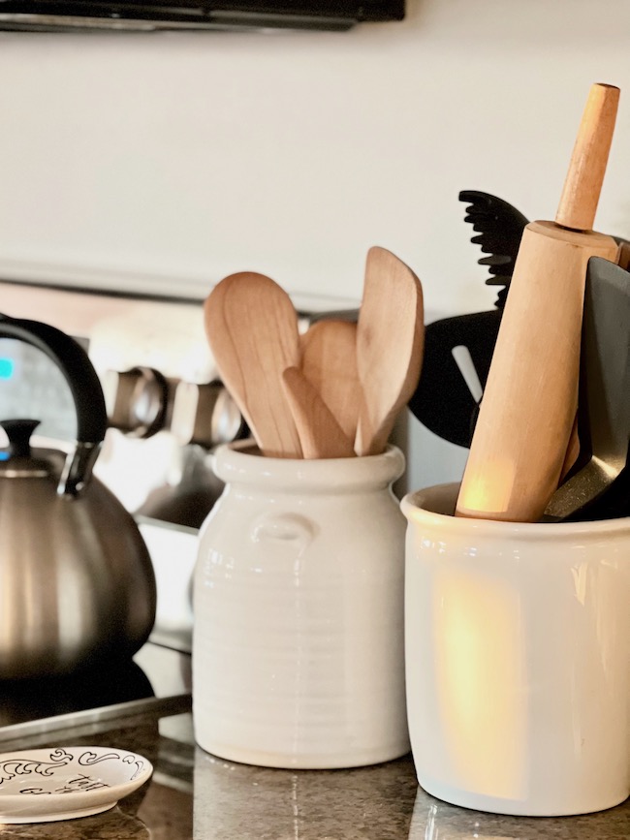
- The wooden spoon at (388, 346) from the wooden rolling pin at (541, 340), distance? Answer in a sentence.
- Going straight from the wooden spoon at (388, 346) to the wooden rolling pin at (541, 340) covers 13.5 cm.
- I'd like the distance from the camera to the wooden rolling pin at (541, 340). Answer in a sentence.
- In this image, the depth of the wooden rolling pin at (541, 340) is roughly 103.8 cm.
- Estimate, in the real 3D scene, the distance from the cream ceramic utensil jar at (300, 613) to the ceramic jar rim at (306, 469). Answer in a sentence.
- The direct distance between the cream ceramic utensil jar at (300, 613) and the ceramic jar rim at (306, 469) works out to 8.5 cm.
